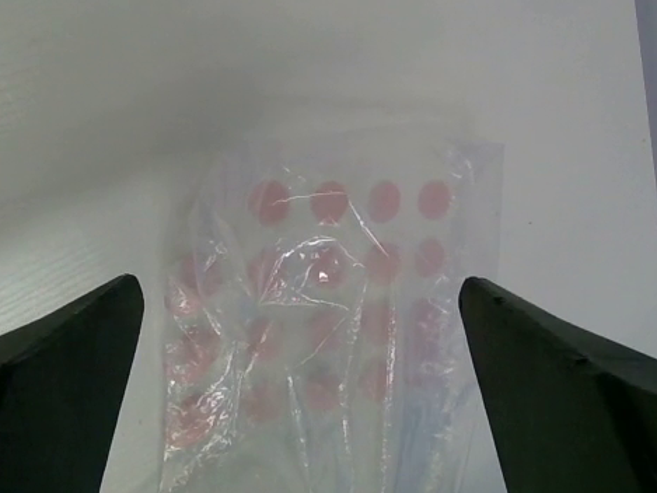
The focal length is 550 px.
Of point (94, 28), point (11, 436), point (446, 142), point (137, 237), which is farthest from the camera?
point (446, 142)

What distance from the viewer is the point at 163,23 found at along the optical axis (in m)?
0.265

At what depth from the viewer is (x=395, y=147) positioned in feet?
1.143

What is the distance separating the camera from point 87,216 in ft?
0.875

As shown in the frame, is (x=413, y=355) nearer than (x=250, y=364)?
No

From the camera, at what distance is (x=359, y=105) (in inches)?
12.97

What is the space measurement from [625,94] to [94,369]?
0.468 metres

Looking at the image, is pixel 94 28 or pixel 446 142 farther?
pixel 446 142

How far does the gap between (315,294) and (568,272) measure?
235 millimetres

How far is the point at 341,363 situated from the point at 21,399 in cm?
28.5

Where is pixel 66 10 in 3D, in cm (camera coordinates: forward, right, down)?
(24.4, -12.2, -11.0)

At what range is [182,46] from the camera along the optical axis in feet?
0.893

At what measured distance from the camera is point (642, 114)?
0.463 metres

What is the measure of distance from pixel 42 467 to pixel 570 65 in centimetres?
43.0

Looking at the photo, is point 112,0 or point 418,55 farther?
point 418,55

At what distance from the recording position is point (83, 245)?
0.881 feet

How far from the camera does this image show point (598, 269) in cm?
47.4

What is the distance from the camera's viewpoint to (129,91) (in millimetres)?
264

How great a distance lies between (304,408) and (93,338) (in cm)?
25.6

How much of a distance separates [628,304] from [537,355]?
0.463m

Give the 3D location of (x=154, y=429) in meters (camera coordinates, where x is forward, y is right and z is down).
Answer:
(0.307, -0.098, 0.103)

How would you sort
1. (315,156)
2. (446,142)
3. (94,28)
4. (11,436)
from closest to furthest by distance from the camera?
(11,436) < (94,28) < (315,156) < (446,142)

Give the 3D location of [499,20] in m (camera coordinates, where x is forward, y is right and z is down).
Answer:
(0.369, 0.117, -0.155)
